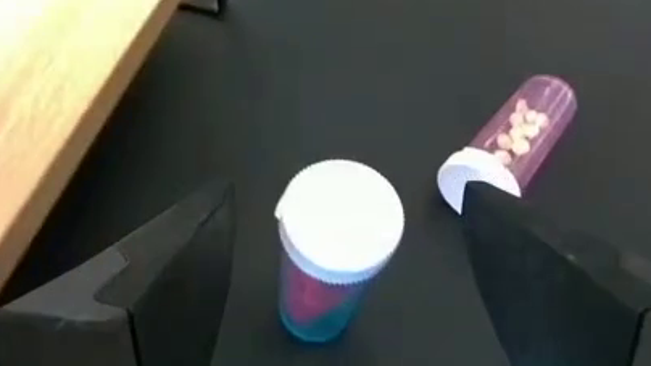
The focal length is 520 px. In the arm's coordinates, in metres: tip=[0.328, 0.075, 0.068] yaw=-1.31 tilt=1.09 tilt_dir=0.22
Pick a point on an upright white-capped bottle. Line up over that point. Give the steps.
Upright white-capped bottle: pixel (337, 244)
Where the gripper would land: (352, 202)
Error right in the image ≈ -0.004 m
Error up in the image ≈ -0.009 m
Image right, in the arm's axes = (cos(yaw), sin(yaw)) = (cos(-1.31), sin(-1.31)) = (0.258, -0.966)
Image up, in the arm's axes = (-sin(yaw), cos(yaw)) = (0.966, 0.258)
Move = error right × image right + error up × image up = -0.004 × (0.258, -0.966) + (-0.009) × (0.966, 0.258) = (-0.010, 0.002) m
Goal = tip + move = (0.328, 0.075) + (-0.010, 0.002) = (0.318, 0.077) m
Distance to move = √((-0.010)² + 0.002²) = 0.010 m
Lined up to begin with (within 0.02 m)? 0.010 < 0.02, so yes
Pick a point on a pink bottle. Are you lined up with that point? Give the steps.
Pink bottle: pixel (513, 139)
Where the gripper would land: (352, 202)
Error right in the image ≈ 0.066 m
Error up in the image ≈ 0.056 m
Image right, in the arm's axes = (cos(yaw), sin(yaw)) = (cos(-1.31), sin(-1.31)) = (0.258, -0.966)
Image up, in the arm's axes = (-sin(yaw), cos(yaw)) = (0.966, 0.258)
Move = error right × image right + error up × image up = 0.066 × (0.258, -0.966) + 0.056 × (0.966, 0.258) = (0.071, -0.049) m
Goal = tip + move = (0.328, 0.075) + (0.071, -0.049) = (0.399, 0.026) m
Distance to move = √(0.071² + (-0.049)²) = 0.086 m
Lined up (within 0.02 m)? 0.086 ≥ 0.02, so no
